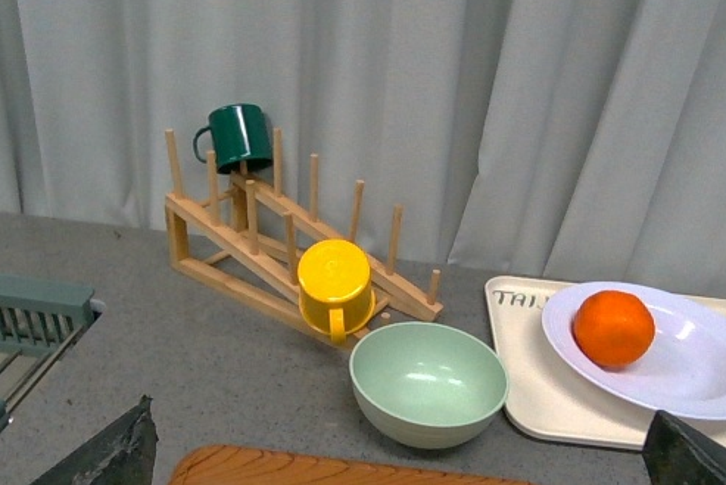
A cursor meant for the orange at pixel 611,326 was placed on the dark green mug by mistake. Which direction, as seen in this photo, corrects it: left or right? right
Would a rightward swipe starting at the orange at pixel 611,326, as seen by the camera, head toward the dark green mug? no
To slide the plate at pixel 703,369 away from the centre of the photo, which side of it should you push on, right or left? left
